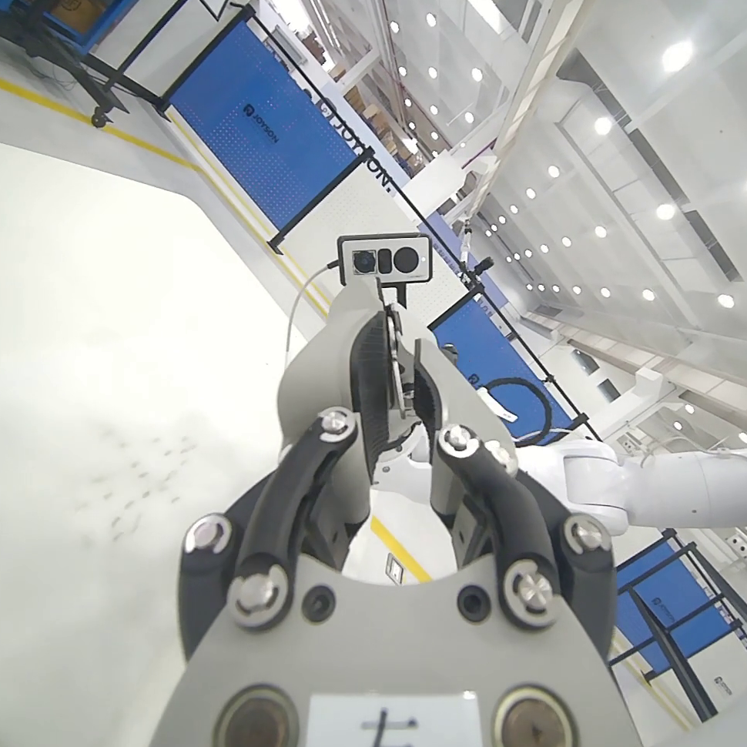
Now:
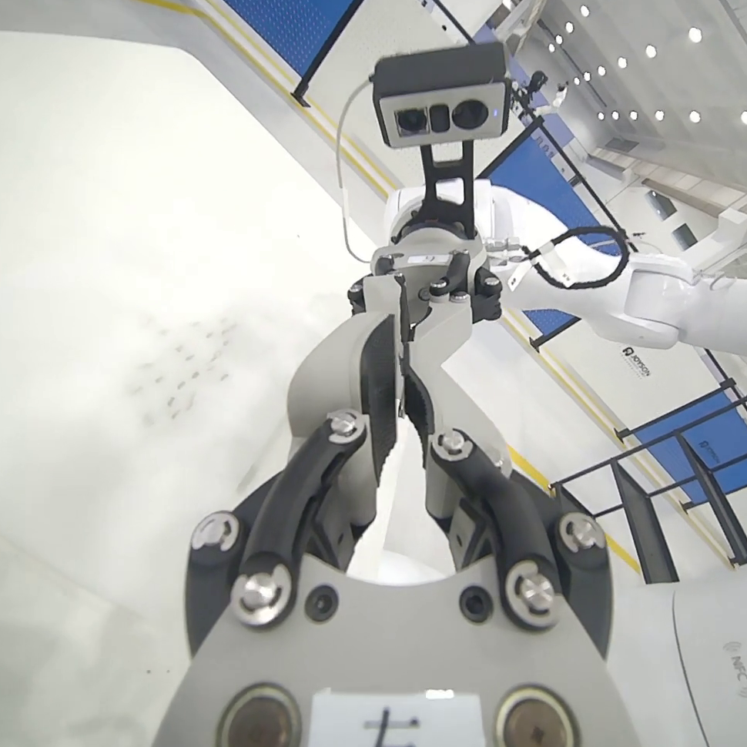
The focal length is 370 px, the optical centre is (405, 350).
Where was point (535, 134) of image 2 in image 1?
[477, 297]
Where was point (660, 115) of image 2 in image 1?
[577, 290]
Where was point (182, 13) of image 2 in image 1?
[181, 165]
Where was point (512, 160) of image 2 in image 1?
[457, 316]
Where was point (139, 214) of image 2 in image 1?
[124, 329]
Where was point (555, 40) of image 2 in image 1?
[491, 228]
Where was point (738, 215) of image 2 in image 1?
[651, 373]
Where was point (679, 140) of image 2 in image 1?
[595, 310]
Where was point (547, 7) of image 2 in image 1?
[484, 203]
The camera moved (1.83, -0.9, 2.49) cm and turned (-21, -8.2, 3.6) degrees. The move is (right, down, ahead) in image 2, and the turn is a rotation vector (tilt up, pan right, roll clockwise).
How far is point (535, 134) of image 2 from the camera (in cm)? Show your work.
Same point in image 1: (477, 297)
Lens distortion: small
Corrected for the turn = (477, 297) rotated by (21, 8.2, -3.6) degrees = (540, 130)
Parallax in x = 540 - 535 = 5 px, too small to triangulate
Depth ≈ 239.1 cm
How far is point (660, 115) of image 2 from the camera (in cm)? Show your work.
Same point in image 1: (577, 290)
Lens distortion: too large to triangulate
Depth ≈ 544.6 cm
